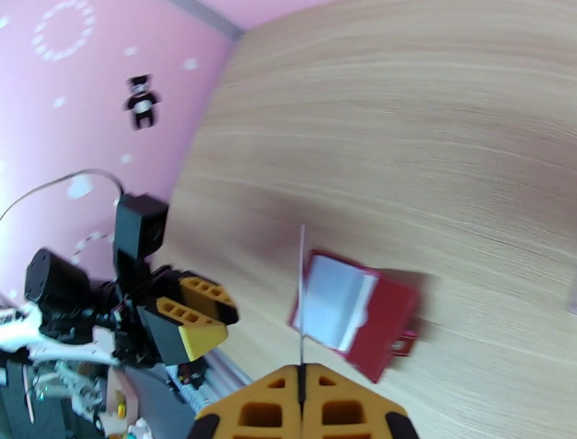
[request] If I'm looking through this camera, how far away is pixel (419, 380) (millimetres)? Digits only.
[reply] 260
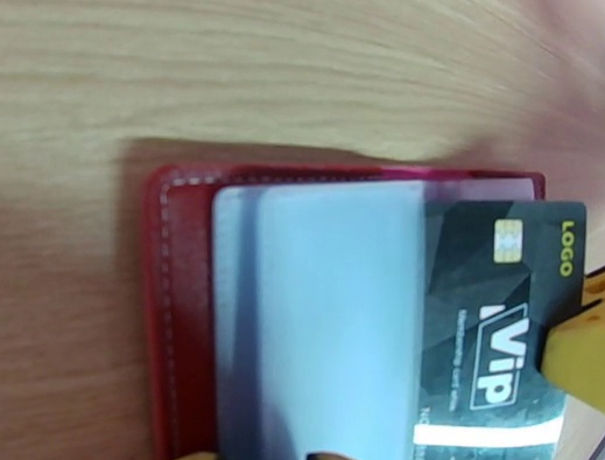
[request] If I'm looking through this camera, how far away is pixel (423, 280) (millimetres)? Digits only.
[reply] 120
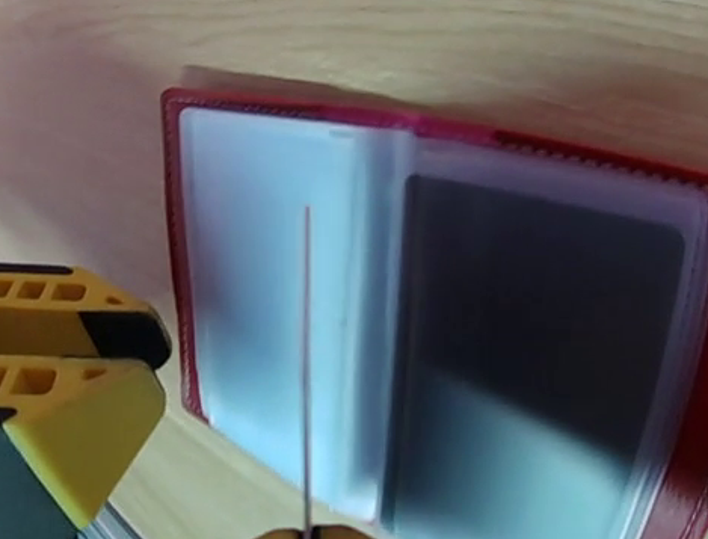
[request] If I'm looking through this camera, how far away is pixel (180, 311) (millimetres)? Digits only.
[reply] 185
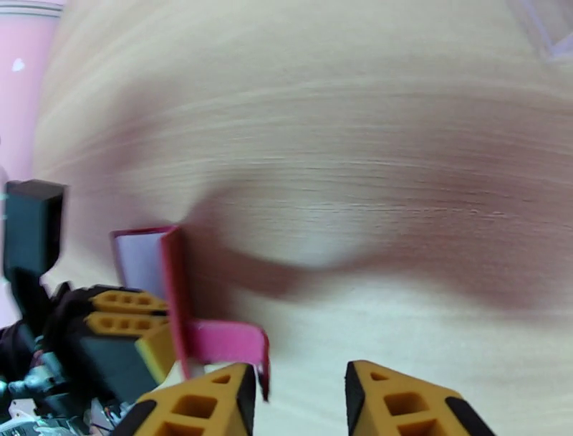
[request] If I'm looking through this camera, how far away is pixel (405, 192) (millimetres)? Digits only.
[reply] 120
